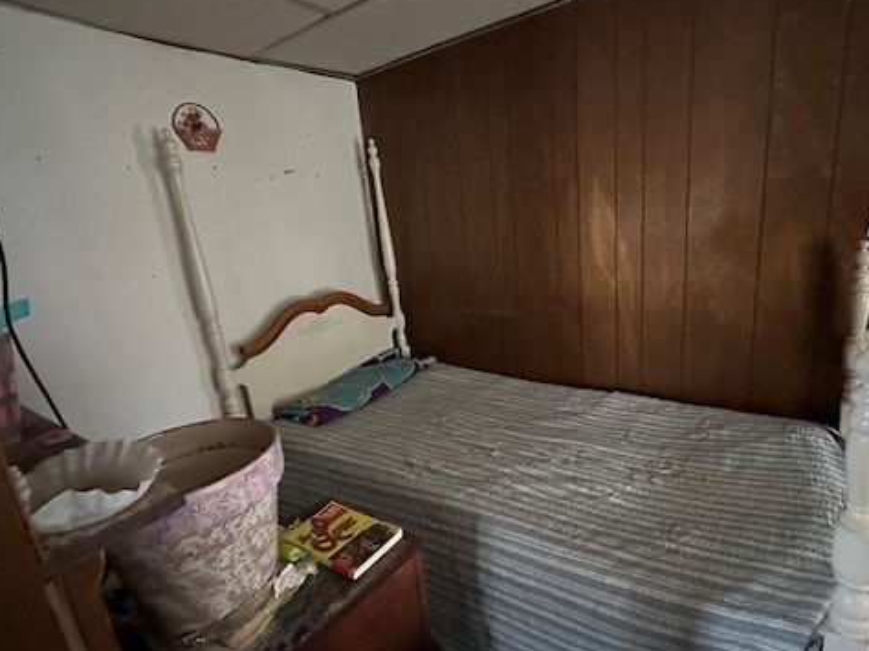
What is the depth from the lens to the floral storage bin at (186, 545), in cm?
77.1
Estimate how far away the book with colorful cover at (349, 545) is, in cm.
98.9
